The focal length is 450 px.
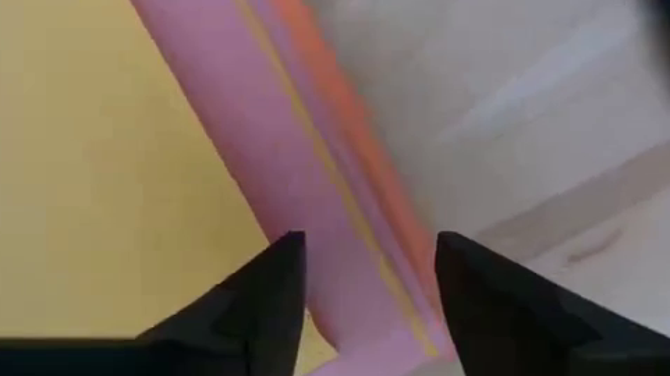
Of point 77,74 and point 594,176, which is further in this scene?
point 594,176

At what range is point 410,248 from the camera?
0.128 meters

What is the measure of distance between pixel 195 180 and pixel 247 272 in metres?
0.044

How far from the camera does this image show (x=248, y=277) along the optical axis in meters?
0.078

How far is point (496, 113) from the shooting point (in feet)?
0.394

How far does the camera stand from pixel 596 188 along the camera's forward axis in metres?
0.129

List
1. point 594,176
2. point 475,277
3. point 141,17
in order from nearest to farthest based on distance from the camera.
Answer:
point 475,277, point 141,17, point 594,176

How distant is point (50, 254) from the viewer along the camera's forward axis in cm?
11.6

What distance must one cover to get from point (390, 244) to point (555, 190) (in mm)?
48

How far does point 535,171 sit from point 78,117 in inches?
4.73

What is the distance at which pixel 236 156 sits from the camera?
116 mm

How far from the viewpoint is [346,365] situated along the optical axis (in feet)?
0.450

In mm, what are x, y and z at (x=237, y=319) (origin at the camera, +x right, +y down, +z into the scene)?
(-14, 18, 63)

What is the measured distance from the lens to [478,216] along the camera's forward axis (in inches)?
5.04

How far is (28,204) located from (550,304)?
0.391 ft

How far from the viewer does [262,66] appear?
110 mm

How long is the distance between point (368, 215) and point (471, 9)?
0.194ft

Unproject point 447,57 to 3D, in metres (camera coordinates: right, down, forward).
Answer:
(0.029, -0.033, 0.115)

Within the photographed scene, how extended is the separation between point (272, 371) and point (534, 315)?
41 mm

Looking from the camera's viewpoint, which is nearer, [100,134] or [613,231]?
[100,134]

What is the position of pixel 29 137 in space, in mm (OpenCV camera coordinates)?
(-75, -12, 107)

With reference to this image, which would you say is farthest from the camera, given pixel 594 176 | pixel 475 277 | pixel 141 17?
pixel 594 176

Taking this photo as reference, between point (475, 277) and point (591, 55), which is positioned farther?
point (591, 55)
